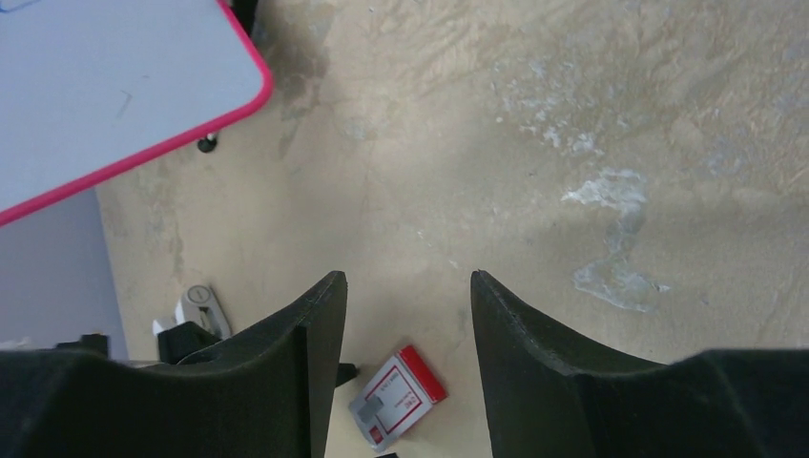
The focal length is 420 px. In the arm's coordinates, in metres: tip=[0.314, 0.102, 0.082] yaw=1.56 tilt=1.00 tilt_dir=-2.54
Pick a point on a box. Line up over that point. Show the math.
Box: at (403, 391)
Spot straight below the gripper: (509, 251)
Gap right in the image ≈ -0.058 m
Gap up in the image ≈ -0.088 m
Image right, in the arm's axes = (cos(yaw), sin(yaw)) = (cos(1.56), sin(1.56)) = (0.011, 1.000)
Image up, in the arm's axes = (-sin(yaw), cos(yaw)) = (-1.000, 0.011)
Move = gap right × image right + gap up × image up = -0.058 × (0.011, 1.000) + (-0.088) × (-1.000, 0.011) = (0.087, -0.059) m
Target = tip + move = (0.314, 0.102) + (0.087, -0.059) = (0.401, 0.043) m
Distance to move = √(0.087² + (-0.059)²) = 0.105 m
Lined up to begin with (within 0.02 m)? 0.105 ≥ 0.02, so no
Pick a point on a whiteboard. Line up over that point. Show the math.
Whiteboard: at (130, 75)
Spot straight below the gripper: (509, 251)
Gap right in the image ≈ -0.210 m
Gap up in the image ≈ 0.100 m
Image right, in the arm's axes = (cos(yaw), sin(yaw)) = (cos(1.56), sin(1.56)) = (0.011, 1.000)
Image up, in the arm's axes = (-sin(yaw), cos(yaw)) = (-1.000, 0.011)
Move = gap right × image right + gap up × image up = -0.210 × (0.011, 1.000) + 0.100 × (-1.000, 0.011) = (-0.102, -0.209) m
Target = tip + move = (0.314, 0.102) + (-0.102, -0.209) = (0.212, -0.107) m
Distance to move = √((-0.102)² + (-0.209)²) = 0.233 m
Lined up to begin with (within 0.02 m)? 0.233 ≥ 0.02, so no
